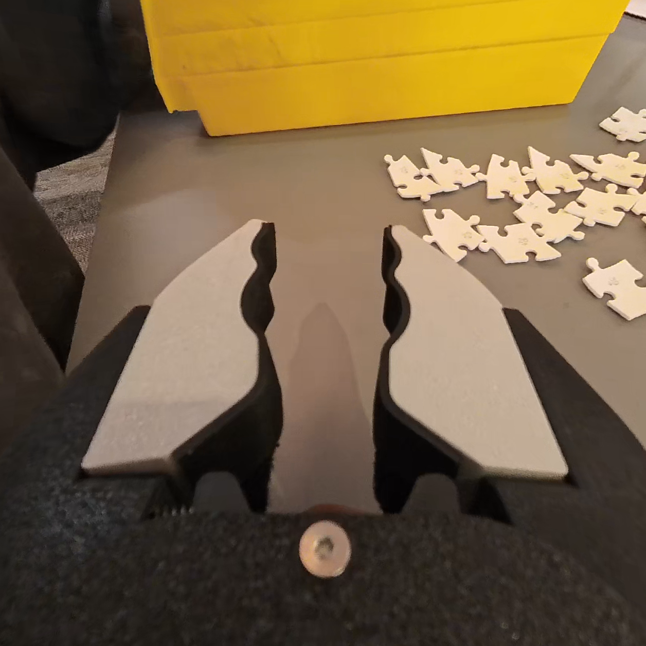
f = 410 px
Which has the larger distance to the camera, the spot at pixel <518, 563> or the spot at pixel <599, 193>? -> the spot at pixel <599, 193>
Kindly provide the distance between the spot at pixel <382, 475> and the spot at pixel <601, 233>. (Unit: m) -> 0.173 meters
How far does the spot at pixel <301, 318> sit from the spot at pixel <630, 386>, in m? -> 0.146 meters
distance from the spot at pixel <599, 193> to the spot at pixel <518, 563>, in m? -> 0.245 meters
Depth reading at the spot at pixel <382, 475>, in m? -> 0.170 meters
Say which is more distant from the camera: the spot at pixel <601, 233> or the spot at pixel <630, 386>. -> the spot at pixel <601, 233>
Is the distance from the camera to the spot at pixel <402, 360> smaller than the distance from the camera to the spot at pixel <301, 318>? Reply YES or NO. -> YES
